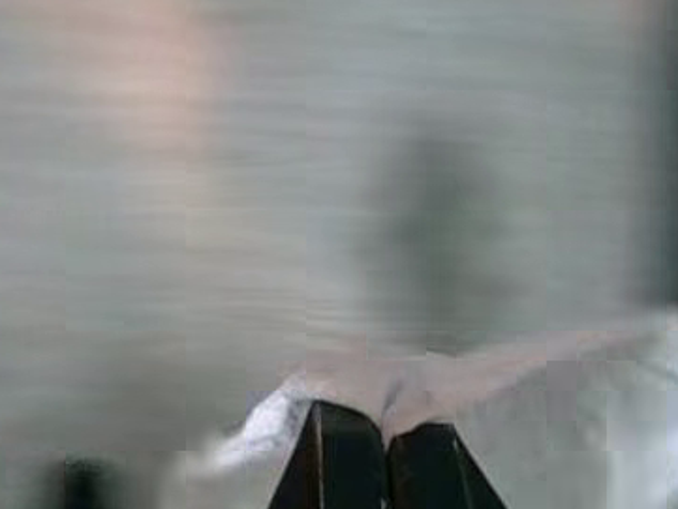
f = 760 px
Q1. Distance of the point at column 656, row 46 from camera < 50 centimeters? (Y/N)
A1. N

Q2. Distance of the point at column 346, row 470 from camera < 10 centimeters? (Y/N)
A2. Y

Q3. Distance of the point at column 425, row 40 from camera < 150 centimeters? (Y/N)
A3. Y

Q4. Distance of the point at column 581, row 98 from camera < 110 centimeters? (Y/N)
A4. Y

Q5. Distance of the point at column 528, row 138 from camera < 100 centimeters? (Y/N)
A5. Y

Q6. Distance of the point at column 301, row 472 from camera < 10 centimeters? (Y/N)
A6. Y

